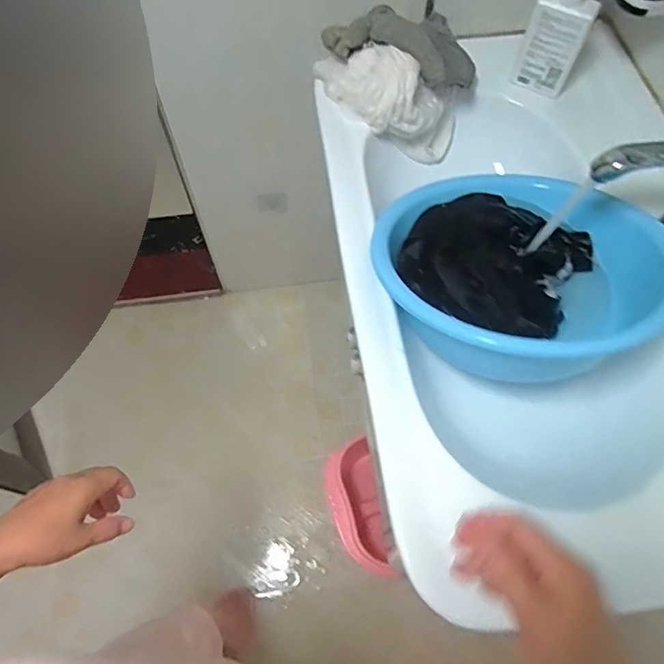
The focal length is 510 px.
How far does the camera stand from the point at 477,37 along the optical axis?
2.571ft

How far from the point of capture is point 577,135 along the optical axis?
79.6 cm

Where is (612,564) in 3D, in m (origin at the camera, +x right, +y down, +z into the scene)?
(0.266, 0.221, 0.481)

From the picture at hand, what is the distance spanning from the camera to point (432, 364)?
0.664 metres

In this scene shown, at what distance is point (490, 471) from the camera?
56.7cm

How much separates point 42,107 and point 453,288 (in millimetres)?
563

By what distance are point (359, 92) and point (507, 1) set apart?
27.2 cm

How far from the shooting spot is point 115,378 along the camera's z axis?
1343 millimetres

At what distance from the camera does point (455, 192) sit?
2.337ft

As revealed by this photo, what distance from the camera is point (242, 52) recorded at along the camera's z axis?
34.89 inches

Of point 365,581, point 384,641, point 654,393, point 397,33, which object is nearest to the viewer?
point 654,393

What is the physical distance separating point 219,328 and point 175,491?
459 mm

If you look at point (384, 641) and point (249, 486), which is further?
point (249, 486)

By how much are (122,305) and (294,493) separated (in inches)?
27.88

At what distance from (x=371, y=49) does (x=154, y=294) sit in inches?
40.35

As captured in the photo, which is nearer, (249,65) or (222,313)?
(249,65)

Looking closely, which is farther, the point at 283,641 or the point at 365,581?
the point at 365,581

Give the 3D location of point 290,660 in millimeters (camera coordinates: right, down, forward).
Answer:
(-79, 628, 969)

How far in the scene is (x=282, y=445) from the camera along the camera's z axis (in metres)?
1.332

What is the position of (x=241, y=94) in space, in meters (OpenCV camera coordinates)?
(-0.172, -0.451, 0.964)

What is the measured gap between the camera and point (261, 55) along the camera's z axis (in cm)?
90.9

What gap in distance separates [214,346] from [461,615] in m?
1.121

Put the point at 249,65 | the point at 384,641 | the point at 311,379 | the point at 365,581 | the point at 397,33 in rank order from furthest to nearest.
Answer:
the point at 311,379 → the point at 365,581 → the point at 384,641 → the point at 249,65 → the point at 397,33
